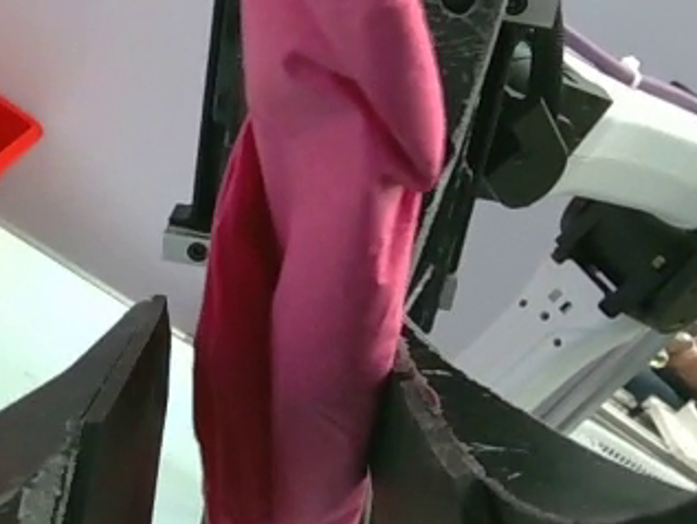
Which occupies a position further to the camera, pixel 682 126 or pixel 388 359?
pixel 682 126

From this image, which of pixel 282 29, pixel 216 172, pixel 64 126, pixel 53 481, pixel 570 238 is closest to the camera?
pixel 53 481

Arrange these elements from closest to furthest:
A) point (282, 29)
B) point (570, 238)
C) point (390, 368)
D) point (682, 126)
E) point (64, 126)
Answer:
1. point (282, 29)
2. point (390, 368)
3. point (682, 126)
4. point (570, 238)
5. point (64, 126)

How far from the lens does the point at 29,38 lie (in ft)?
2.634

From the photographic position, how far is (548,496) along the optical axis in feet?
0.231

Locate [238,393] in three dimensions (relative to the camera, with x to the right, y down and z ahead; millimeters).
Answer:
(-16, 19, 127)

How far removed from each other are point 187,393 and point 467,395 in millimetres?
723

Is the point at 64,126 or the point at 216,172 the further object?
the point at 64,126

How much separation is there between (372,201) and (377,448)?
0.040 m

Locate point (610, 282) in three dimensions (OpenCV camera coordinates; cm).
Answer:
(16.7, 1.3, 57.2)

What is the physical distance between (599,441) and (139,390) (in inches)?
43.70

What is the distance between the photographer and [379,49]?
9.1 centimetres

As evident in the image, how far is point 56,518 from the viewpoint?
2.72 inches

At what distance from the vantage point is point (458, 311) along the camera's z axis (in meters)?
0.944

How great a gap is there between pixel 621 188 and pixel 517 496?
1.342 ft

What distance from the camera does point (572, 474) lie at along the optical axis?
0.078 metres

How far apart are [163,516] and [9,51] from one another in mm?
468

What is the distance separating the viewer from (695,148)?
455 mm

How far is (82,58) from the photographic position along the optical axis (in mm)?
813

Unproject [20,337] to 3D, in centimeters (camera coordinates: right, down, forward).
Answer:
(-27.3, 6.4, 69.8)

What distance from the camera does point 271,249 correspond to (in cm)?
11.7

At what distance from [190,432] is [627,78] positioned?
19.12 inches

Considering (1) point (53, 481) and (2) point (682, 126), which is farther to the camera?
(2) point (682, 126)
